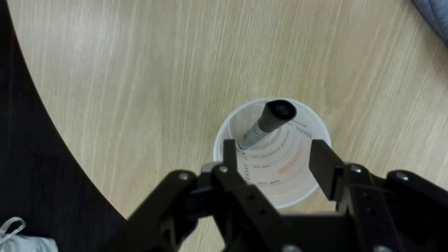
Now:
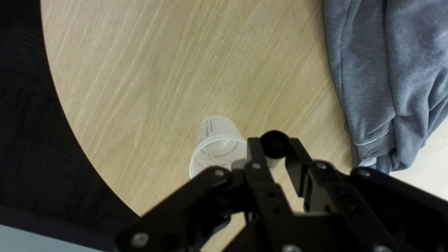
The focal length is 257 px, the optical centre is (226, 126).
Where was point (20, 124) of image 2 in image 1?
[82, 195]
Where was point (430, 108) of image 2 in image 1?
out of view
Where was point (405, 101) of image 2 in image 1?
out of view
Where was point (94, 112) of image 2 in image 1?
[99, 135]
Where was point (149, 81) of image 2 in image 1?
[153, 76]
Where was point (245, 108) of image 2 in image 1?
[289, 78]
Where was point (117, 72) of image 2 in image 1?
[112, 76]
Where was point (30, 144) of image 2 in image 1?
[94, 213]
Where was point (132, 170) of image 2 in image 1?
hidden
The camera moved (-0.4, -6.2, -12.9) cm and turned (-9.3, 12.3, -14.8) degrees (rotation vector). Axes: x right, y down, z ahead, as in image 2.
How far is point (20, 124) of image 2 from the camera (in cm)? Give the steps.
In image 1: (82, 195)
Lens distortion: small
With the camera's turn undone = (82, 195) rotated by (9.3, -12.3, 14.8) degrees = (-7, 108)
Shift in x = -7 − 20 = -27 px
Pixels from centre = -7 − 226 = -233 px
Depth = (focal length × move right − pixels from centre × move ahead) / shift = (257 × (-0.4) − (-233) × (-12.9)) / (-27) = (-102.8 − 3005.7) / (-27) = -3108.5 / (-27) = 115.1 cm
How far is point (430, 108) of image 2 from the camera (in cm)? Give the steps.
In image 1: out of view, so can't triangulate
Estimated depth ≈ 45.2 cm
